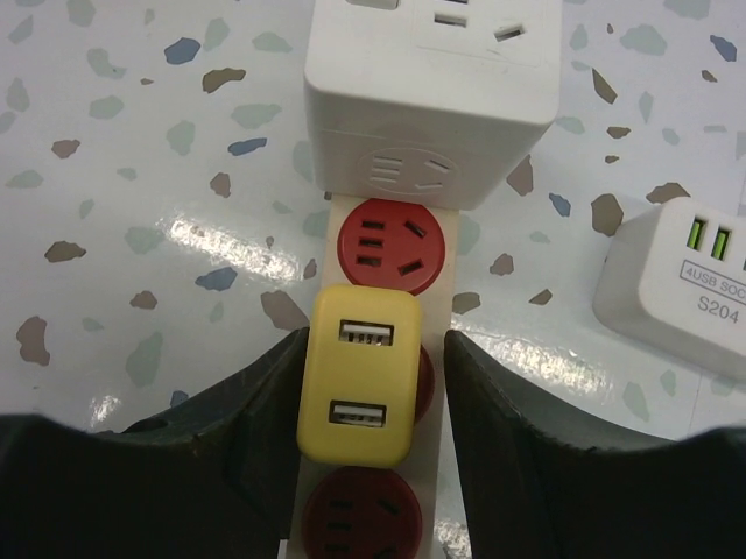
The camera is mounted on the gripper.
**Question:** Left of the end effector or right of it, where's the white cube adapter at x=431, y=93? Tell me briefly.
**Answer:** Right, no doubt.

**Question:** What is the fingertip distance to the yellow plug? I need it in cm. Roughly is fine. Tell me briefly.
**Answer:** Approximately 5 cm.

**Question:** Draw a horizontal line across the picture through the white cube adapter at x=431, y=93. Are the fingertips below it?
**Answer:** Yes.

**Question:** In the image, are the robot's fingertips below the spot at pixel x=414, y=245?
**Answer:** Yes.

